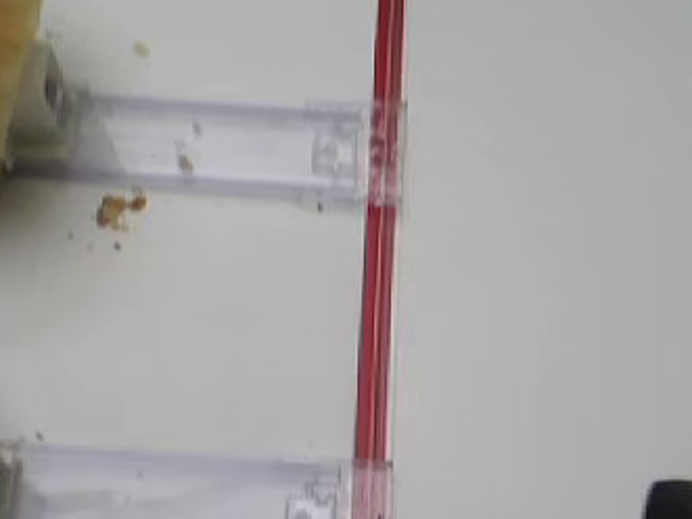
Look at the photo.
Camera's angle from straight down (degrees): 23
